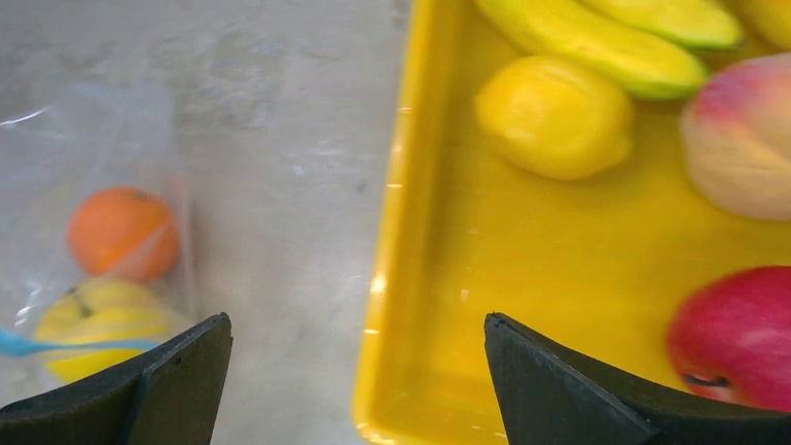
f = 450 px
Q1. If someone accidentally deleted half the image and the part of the yellow tray seen at <580, 257> vanished, which half went, right or left?
A1. Right

Q2. Looking at a transparency of this image from the side where it reads correctly, is the red apple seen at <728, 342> to the left or right?
A2. Right

Q3. Suppose a check flags an error unless the red apple sits right of the gripper from the camera's view. Would the check pass?
A3. Yes

